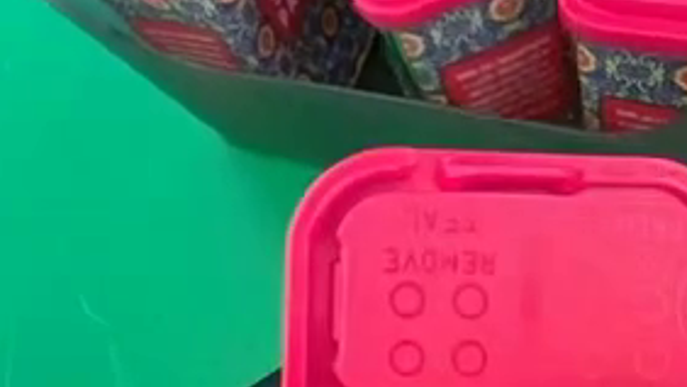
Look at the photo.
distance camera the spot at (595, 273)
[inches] 2.9 in
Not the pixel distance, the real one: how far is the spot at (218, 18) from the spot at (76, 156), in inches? 4.7 in
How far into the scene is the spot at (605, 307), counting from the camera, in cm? 7.4 cm
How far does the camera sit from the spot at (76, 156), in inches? 11.1 in
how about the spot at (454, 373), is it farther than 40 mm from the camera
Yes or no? yes
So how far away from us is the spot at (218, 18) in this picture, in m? 0.185 m
